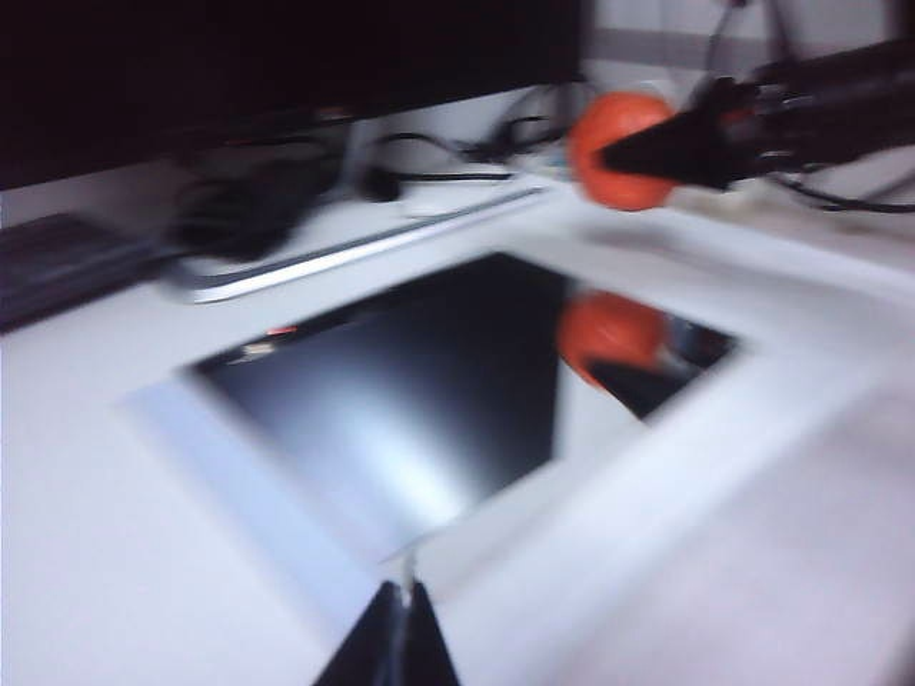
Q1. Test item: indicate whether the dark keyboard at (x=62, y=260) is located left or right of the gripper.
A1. Left

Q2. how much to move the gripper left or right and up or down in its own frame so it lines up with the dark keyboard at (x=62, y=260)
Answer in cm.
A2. Left: 24.1 cm, down: 6.8 cm

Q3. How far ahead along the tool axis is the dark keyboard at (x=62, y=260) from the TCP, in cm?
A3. Around 30.4 cm

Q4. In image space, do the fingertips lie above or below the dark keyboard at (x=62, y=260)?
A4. Below

